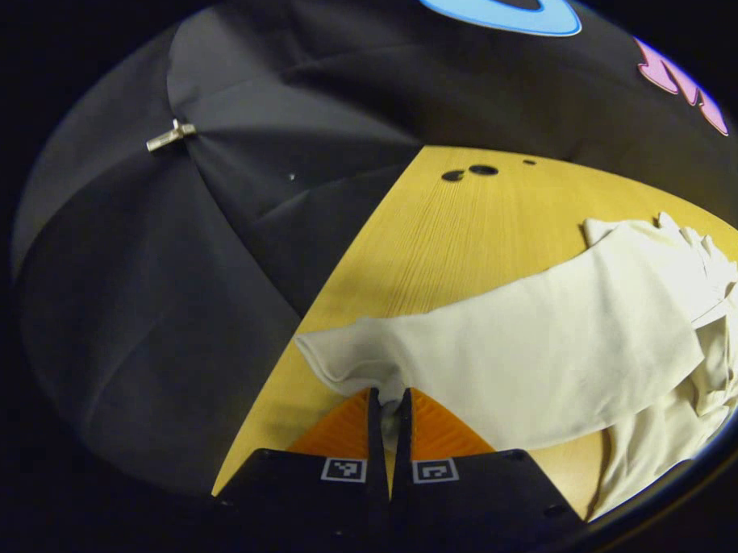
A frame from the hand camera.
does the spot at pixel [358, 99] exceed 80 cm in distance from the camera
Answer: No
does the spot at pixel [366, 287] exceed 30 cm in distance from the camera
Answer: No
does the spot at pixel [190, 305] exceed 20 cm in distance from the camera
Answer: Yes
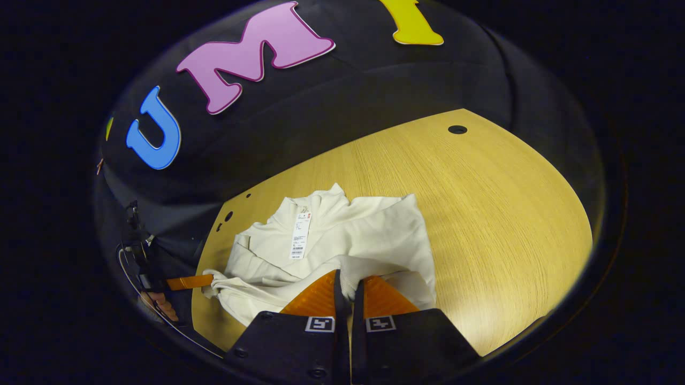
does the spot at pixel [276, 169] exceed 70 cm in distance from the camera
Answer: No
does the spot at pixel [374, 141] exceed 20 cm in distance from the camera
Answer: Yes
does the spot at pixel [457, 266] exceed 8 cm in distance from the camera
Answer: Yes
